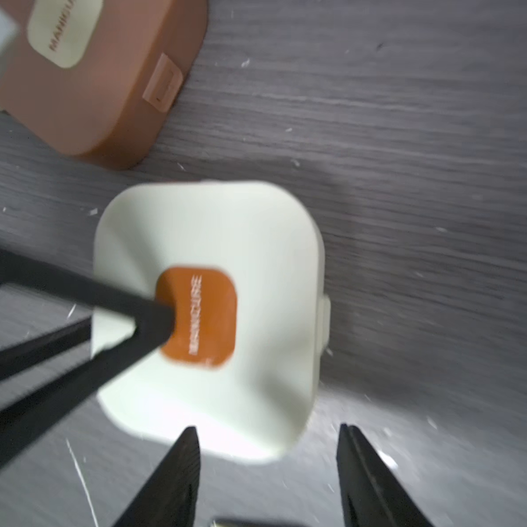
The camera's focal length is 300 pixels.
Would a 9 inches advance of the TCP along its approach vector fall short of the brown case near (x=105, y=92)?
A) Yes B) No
B
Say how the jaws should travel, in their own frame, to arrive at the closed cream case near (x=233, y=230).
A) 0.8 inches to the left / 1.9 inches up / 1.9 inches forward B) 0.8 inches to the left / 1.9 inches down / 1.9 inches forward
A
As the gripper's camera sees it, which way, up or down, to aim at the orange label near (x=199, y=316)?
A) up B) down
A
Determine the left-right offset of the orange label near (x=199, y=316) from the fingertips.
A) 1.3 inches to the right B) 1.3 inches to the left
B
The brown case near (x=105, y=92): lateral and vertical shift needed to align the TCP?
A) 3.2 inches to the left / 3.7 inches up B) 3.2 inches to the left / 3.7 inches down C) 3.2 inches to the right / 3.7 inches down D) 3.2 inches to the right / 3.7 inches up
A
